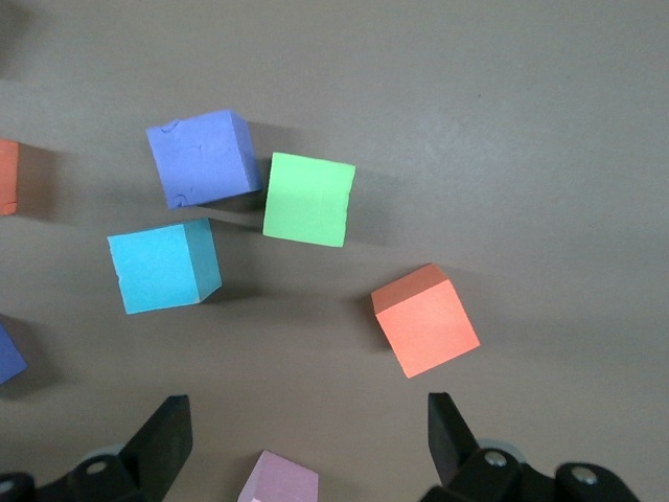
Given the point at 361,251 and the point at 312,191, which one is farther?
the point at 361,251

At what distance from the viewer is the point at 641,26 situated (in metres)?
0.323

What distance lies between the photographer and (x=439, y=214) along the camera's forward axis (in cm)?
35.0

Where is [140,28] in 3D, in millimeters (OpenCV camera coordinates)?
(-160, -182, 326)

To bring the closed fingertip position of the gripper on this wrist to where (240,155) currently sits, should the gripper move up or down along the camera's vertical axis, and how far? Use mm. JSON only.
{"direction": "up", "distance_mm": 128}

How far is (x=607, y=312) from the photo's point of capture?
1.193 ft

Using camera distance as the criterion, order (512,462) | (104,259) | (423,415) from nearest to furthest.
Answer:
(512,462)
(104,259)
(423,415)

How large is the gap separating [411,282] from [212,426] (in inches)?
9.25

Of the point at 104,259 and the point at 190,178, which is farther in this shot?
the point at 104,259

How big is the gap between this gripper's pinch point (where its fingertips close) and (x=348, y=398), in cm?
23.1

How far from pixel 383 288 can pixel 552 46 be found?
242 mm

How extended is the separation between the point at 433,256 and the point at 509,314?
8.9 centimetres

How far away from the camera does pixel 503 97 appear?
333 millimetres

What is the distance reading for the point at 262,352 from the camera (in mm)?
373

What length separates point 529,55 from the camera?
1.075ft

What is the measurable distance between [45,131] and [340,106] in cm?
25.1

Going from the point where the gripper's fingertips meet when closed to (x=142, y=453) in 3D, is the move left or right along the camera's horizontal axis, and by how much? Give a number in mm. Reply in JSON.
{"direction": "left", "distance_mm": 44}

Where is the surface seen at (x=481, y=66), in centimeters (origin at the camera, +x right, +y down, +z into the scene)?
(11.8, -15.3, 32.9)

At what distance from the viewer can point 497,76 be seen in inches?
13.01

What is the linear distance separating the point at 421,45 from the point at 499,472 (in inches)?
12.60

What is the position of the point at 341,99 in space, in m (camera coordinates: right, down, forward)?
(0.004, -0.127, 0.334)

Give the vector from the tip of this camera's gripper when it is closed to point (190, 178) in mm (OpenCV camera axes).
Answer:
(-93, -113, 124)

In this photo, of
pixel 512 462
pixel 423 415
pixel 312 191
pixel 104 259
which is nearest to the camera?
pixel 512 462

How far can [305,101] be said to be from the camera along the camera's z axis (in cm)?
33.5

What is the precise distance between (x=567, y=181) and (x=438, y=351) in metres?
0.185

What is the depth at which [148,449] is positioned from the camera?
0.115m

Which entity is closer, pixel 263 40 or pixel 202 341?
pixel 263 40
